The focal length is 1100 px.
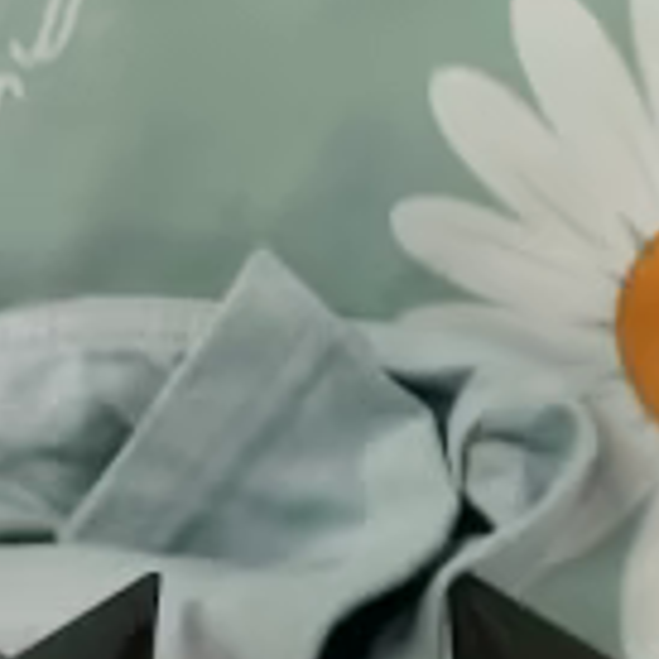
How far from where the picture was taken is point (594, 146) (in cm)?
17.7

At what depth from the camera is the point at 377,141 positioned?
20.0 cm

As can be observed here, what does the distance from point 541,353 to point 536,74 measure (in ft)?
0.15

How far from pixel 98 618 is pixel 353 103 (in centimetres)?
10.0

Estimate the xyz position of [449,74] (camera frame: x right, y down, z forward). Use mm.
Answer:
(20, -43, 190)

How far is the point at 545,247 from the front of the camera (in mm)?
184

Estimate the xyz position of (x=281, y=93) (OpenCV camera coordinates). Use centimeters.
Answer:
(-0.9, -4.4, 21.0)

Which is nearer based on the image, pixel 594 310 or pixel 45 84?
pixel 594 310

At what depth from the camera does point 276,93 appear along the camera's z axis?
21.1cm

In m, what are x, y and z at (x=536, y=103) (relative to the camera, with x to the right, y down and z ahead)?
(0.033, -0.037, 0.182)

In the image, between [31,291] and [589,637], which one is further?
[31,291]

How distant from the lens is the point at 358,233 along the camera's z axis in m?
0.21

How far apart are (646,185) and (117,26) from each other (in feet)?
0.37

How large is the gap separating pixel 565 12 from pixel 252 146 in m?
0.07

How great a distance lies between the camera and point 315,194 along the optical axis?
0.21 m

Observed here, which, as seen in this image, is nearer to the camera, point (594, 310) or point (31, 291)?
point (594, 310)

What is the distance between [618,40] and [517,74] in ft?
0.06

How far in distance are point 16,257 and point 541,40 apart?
13.8cm

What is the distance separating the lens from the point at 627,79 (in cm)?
17.2

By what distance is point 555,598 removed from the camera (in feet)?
0.62

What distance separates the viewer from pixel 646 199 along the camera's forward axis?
6.81 inches
